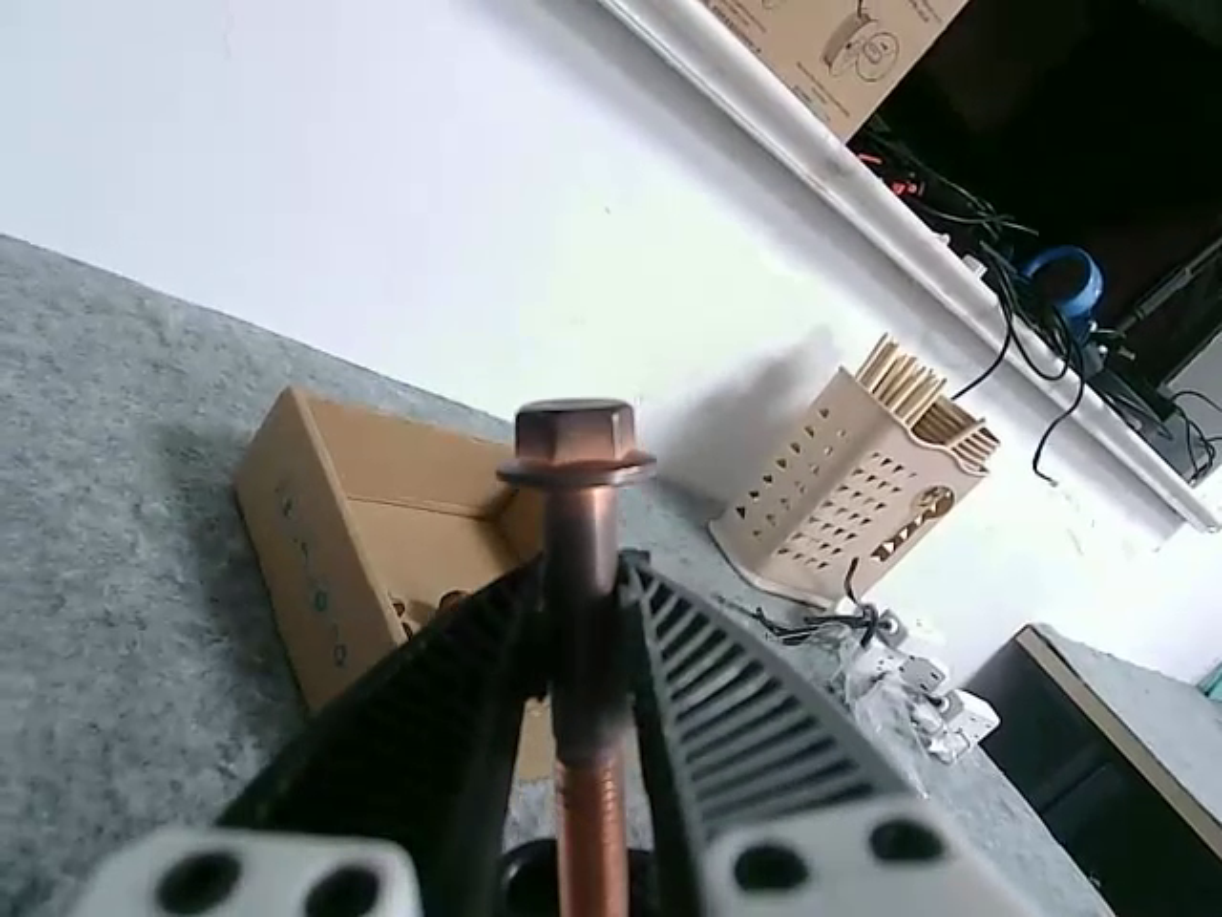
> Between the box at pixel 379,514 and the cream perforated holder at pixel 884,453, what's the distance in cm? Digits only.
34.9
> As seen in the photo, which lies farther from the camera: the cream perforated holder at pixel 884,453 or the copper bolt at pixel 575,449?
cream perforated holder
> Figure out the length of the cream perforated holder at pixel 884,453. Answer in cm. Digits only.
20.0
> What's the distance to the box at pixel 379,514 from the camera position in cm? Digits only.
38.7
